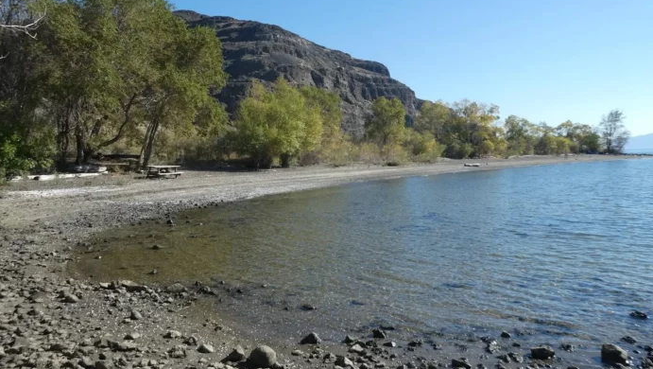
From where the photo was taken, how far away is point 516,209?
24.1m

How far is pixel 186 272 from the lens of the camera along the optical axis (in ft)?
34.1

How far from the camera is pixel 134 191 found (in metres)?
23.7

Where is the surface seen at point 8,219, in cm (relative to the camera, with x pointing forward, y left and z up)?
(1476, 1092, -122)

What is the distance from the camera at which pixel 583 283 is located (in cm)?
1012

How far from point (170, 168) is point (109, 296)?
25.5m

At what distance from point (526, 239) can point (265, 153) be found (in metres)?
31.0

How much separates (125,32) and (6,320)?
86.1 ft

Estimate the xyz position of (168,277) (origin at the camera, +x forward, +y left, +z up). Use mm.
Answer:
(9865, 3585, -2113)

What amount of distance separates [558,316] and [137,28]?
29135 mm

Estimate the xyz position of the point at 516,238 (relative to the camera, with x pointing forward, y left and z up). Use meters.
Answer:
(15.71, -6.72, -1.93)

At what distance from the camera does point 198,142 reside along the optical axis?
41878 mm

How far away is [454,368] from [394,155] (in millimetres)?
62890

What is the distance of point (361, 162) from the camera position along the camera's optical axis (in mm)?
60693

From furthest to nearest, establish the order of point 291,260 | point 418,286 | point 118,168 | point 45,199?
point 118,168 → point 45,199 → point 291,260 → point 418,286

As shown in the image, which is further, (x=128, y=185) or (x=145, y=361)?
(x=128, y=185)

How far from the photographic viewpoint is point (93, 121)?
30.2 metres

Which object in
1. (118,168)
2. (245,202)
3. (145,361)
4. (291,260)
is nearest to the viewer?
(145,361)

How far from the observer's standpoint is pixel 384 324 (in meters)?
7.52

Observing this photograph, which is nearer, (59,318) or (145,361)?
(145,361)

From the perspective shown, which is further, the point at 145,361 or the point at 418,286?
the point at 418,286

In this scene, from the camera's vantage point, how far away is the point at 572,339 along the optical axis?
23.2ft

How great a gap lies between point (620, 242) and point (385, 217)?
29.5ft
